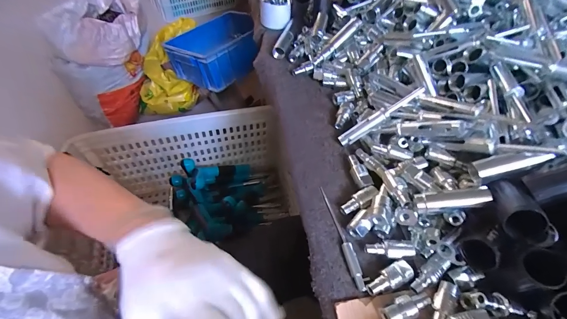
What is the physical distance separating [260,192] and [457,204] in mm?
755

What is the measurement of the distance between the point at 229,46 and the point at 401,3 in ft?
1.848

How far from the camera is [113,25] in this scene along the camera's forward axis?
3.245ft

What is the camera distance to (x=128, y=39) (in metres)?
1.063

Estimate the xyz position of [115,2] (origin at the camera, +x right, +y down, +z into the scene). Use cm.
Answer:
(-72.8, -68.3, 119.8)

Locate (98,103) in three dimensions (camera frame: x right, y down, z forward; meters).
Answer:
(-0.737, -0.223, 1.097)

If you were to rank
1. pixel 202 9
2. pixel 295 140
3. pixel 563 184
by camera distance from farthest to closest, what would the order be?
pixel 202 9 → pixel 295 140 → pixel 563 184

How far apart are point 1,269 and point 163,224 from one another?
0.106 m

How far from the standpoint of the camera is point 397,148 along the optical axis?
0.371m

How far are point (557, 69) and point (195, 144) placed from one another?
834 mm

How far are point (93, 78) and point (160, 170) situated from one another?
488mm

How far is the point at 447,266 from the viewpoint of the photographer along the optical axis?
301 mm

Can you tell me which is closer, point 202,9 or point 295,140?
point 295,140

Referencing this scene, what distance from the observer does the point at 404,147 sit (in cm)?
37.1

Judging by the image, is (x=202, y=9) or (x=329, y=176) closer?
(x=329, y=176)

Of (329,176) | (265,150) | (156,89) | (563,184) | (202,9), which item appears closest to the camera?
(563,184)

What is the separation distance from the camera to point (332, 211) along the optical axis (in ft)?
1.126

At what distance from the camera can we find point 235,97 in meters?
1.234

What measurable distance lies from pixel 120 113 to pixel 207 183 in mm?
534

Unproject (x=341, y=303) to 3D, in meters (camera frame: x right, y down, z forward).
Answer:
(0.060, 0.147, 0.283)

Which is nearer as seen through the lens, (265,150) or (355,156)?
(355,156)

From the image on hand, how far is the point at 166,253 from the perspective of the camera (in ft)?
0.742

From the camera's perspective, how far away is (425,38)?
42.5 centimetres
